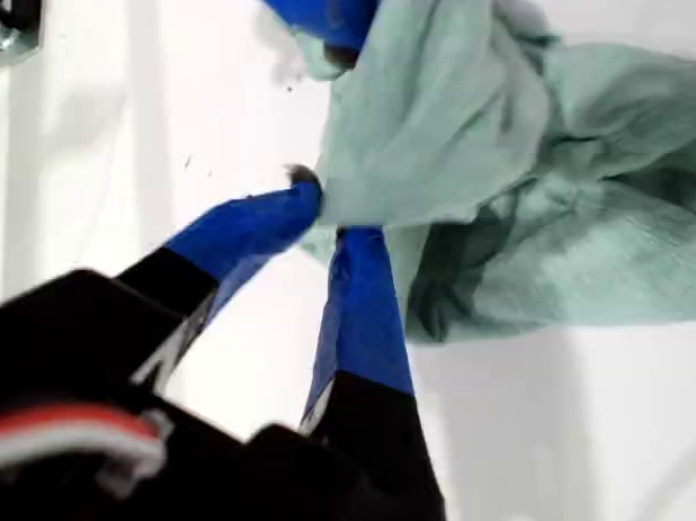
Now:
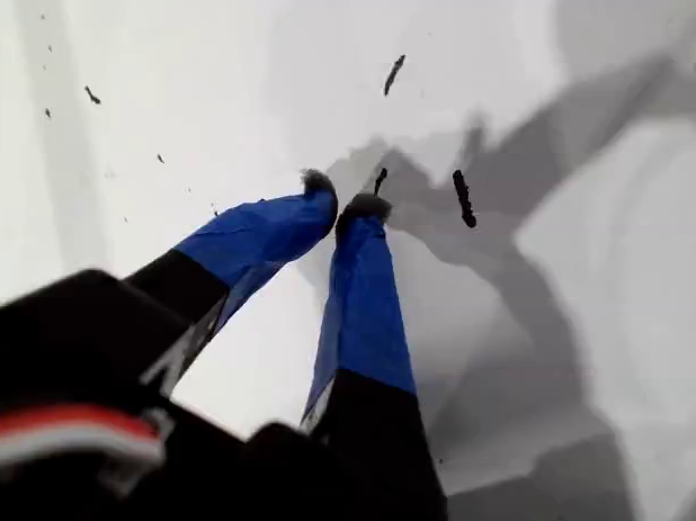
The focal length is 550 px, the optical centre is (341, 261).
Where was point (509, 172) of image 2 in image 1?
out of view
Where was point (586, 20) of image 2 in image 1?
out of view
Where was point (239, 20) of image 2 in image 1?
out of view
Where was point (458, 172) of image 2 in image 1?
out of view
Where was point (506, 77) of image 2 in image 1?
out of view
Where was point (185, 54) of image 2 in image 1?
out of view
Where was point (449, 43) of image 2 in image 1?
out of view
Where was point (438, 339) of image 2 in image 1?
out of view
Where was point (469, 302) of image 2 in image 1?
out of view
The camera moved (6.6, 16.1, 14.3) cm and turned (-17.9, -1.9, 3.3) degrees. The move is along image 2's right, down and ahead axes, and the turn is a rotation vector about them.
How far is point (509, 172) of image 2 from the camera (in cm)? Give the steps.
Same point in image 1: out of view, so can't triangulate
Estimated depth: about 16.1 cm
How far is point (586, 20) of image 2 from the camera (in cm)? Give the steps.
Same point in image 1: out of view, so can't triangulate
Estimated depth: about 14.1 cm
